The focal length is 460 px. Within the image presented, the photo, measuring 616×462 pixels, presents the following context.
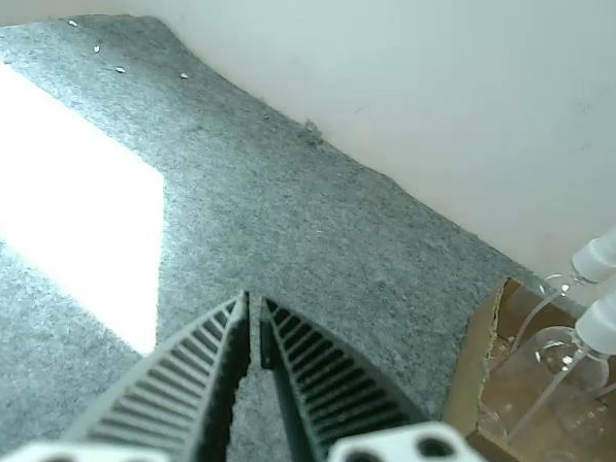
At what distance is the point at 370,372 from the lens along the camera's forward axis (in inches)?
3.72

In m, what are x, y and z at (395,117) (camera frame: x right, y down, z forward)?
(0.094, -0.123, 0.503)

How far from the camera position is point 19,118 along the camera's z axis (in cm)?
36.9

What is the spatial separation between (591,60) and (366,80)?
0.20 metres

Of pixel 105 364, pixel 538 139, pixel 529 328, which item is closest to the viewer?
pixel 105 364

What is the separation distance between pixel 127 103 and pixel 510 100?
35.6 cm

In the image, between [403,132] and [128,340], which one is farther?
[403,132]

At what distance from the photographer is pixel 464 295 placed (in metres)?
0.40

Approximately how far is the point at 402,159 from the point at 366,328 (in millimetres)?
250

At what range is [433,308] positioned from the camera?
1.226 feet

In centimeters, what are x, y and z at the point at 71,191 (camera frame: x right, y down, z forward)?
(-16.8, -2.8, 33.0)

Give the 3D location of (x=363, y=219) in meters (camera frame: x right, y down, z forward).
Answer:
(0.050, -0.011, 0.420)

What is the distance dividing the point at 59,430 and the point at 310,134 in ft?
1.17

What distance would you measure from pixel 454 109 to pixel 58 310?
39.3cm

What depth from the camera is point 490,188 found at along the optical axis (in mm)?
490

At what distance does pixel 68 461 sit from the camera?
69 millimetres

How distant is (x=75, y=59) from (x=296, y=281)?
32.3 centimetres

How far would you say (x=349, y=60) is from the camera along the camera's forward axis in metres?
0.50

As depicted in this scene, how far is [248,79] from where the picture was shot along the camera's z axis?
0.56 meters

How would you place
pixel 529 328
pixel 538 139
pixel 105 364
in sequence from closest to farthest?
pixel 105 364 < pixel 529 328 < pixel 538 139

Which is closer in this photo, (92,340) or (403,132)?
(92,340)

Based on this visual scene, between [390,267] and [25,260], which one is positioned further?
[390,267]

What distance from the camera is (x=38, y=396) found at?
22.6 centimetres
